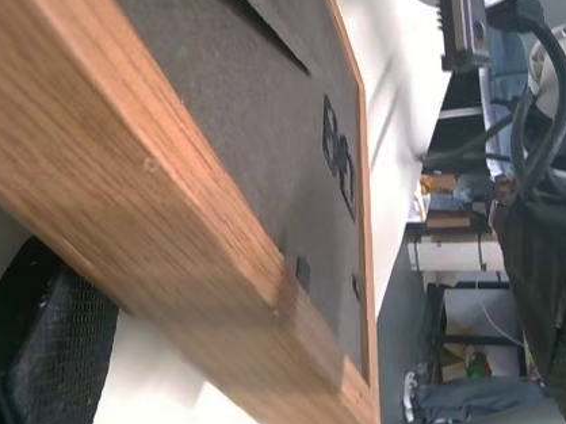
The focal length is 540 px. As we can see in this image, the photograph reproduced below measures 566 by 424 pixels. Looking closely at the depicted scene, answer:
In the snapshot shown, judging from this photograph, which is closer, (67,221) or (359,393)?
(67,221)

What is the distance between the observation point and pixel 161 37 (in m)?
0.068

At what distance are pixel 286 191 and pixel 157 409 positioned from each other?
59 millimetres

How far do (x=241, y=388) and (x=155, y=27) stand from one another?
0.195ft

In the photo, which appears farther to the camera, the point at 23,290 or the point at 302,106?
the point at 302,106

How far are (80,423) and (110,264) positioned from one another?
0.081ft

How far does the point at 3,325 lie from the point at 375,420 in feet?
0.263

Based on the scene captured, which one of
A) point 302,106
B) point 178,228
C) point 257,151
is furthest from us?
point 302,106

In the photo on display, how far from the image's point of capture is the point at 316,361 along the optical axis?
85mm

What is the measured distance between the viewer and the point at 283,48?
118 mm

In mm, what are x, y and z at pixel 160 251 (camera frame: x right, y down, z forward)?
(-14, 5, 62)

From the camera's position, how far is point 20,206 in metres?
0.060

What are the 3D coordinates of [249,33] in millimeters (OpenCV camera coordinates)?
(-7, -35, 102)

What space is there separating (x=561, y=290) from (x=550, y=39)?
16.4cm

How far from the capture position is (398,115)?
0.345 meters

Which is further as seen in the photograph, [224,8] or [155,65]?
[224,8]

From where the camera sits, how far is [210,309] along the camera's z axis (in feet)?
0.237

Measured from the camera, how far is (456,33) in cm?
14.4

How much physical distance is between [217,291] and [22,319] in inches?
0.90

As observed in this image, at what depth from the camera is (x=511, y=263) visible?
0.093 metres

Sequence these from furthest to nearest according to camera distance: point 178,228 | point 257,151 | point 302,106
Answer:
point 302,106 > point 257,151 > point 178,228

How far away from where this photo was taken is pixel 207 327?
0.076m

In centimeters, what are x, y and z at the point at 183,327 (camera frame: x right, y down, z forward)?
(-1.4, 1.6, 7.6)
